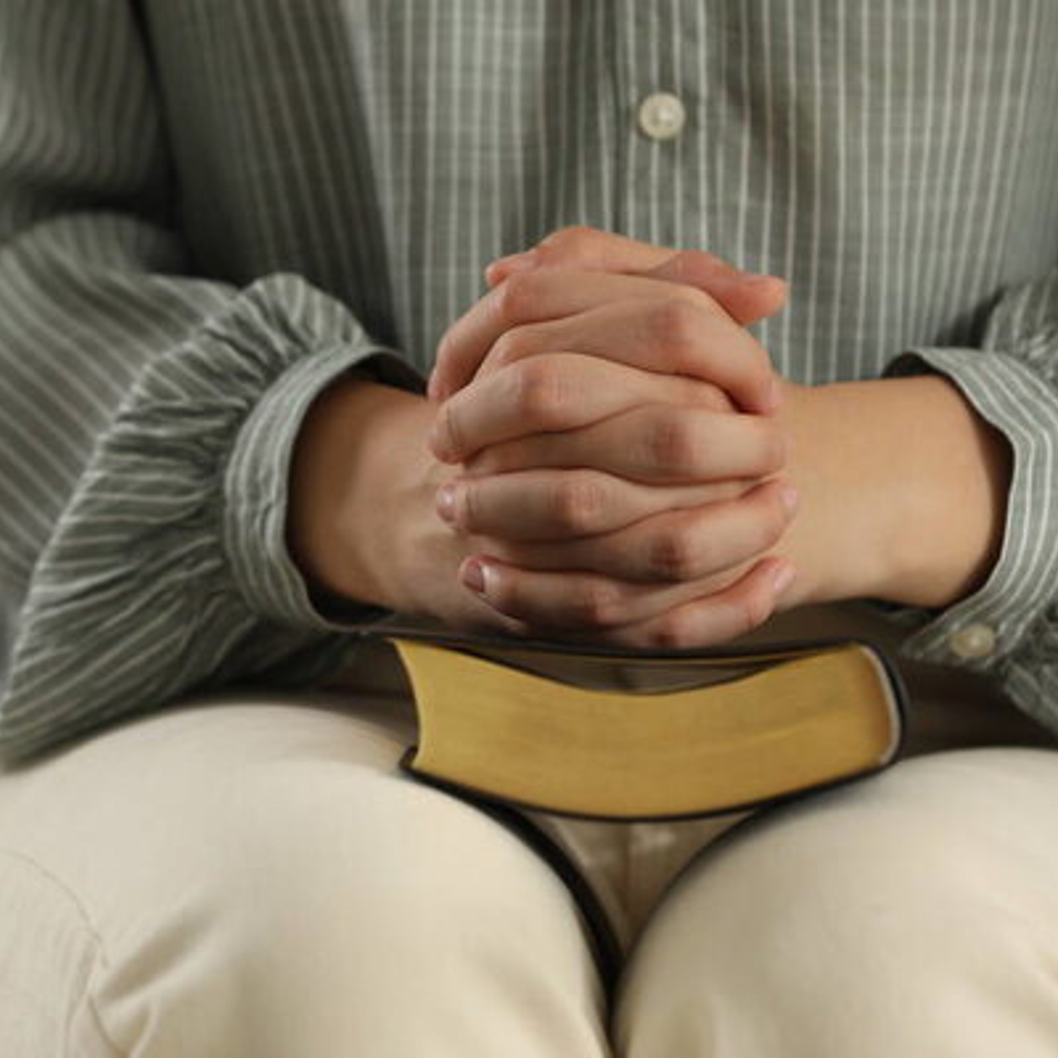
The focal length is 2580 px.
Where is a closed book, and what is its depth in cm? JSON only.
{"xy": [649, 723], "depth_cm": 67.3}
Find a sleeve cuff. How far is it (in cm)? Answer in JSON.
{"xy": [1027, 506], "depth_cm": 75.6}
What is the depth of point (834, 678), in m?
0.669
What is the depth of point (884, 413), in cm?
76.1
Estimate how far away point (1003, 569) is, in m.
0.755
